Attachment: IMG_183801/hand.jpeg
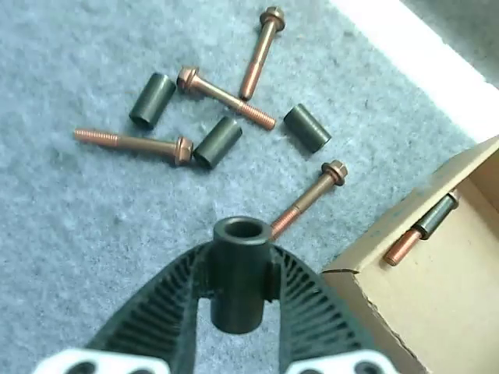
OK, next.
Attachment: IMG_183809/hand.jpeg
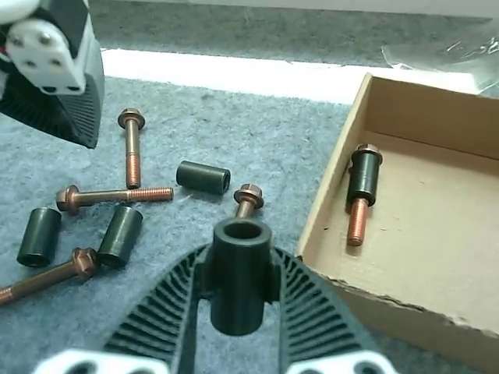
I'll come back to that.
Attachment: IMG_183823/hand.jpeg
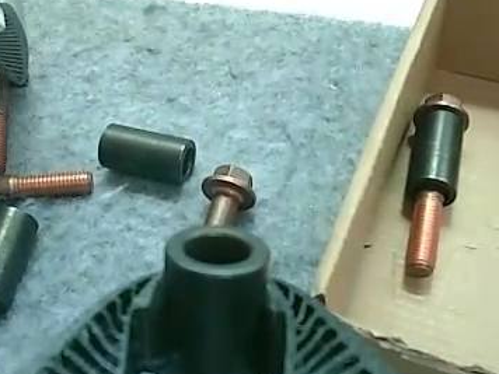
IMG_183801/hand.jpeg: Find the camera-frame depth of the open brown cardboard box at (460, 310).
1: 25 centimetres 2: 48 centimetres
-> 1
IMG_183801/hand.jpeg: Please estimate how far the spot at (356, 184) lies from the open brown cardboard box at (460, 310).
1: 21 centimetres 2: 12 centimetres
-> 2
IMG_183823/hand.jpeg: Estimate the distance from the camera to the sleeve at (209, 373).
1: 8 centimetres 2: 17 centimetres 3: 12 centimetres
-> 3
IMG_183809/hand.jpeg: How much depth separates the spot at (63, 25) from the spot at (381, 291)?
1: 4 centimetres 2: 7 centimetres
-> 2
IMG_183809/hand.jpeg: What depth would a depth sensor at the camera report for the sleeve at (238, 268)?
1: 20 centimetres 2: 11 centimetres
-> 2
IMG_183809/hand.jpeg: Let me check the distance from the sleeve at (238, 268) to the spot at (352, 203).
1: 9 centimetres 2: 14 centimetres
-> 2
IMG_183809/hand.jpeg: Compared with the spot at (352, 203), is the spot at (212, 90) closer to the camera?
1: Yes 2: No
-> 2
